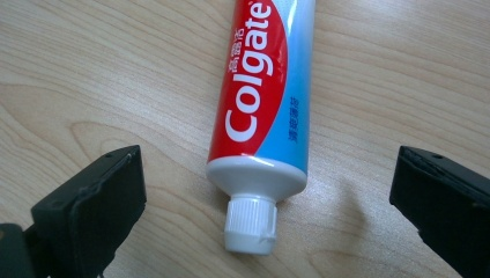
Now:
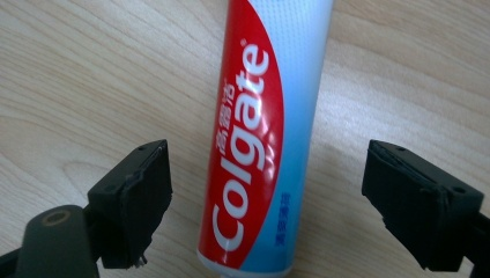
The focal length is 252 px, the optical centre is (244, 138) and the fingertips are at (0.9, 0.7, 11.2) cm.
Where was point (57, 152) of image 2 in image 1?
[68, 113]
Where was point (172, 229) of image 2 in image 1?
[174, 183]
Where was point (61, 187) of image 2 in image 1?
[65, 145]
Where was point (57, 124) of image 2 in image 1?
[74, 90]
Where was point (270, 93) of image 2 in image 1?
[273, 27]
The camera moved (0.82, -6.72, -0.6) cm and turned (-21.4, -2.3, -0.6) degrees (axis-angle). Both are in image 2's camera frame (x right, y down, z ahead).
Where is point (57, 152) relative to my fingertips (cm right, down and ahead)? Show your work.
Same point in image 1: (68, 113)
Lens distortion: small
Corrected for the turn = (68, 113) rotated by (21.4, 2.3, 0.6) degrees = (64, 9)
Parallax in y = 9 - 152 = -143 px
Pixels from centre = 9 - 138 = -129 px
Depth = (focal length × move down - pixels from centre × move ahead) / parallax = (252 × (-6.72) - (-129) × (-0.6)) / (-143) = (-1693.44 - 77.4) / (-143) = -1770.84 / (-143) = 12.4 cm
Right of the camera = (x - centre x) × depth / focal length = (57 - 244) × 12.4 / 252 = -9.2 cm
Down from the camera = (y - centre y) × depth / focal length = (152 - 138) × 12.4 / 252 = 0.7 cm
Offset = (right, down, depth) - fingertips = (-9.2, 0.7, 12.4) - (0.9, 0.7, 11.2) = (-10.1, 0.0, 1.2) cm
Between the fingers? no
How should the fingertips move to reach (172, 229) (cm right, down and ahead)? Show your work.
Same point in image 1: (174, 183)
Lens distortion: small
Corrected for the turn = (174, 183) rotated by (21.4, 2.3, 0.6) degrees = (185, 87)
Parallax in y = 87 - 229 = -142 px
Pixels from centre = 87 - 138 = -51 px
Depth = (focal length × move down - pixels from centre × move ahead) / parallax = (252 × (-6.72) - (-51) × (-0.6)) / (-142) = (-1693.44 - 30.6) / (-142) = -1724.04 / (-142) = 12.1 cm
Right of the camera = (x - centre x) × depth / focal length = (172 - 244) × 12.1 / 252 = -3.5 cm
Down from the camera = (y - centre y) × depth / focal length = (229 - 138) × 12.1 / 252 = 4.4 cm
Offset = (right, down, depth) - fingertips = (-3.5, 4.4, 12.1) - (0.9, 0.7, 11.2) = (-4.4, 3.7, 0.9) cm
Between the fingers? no
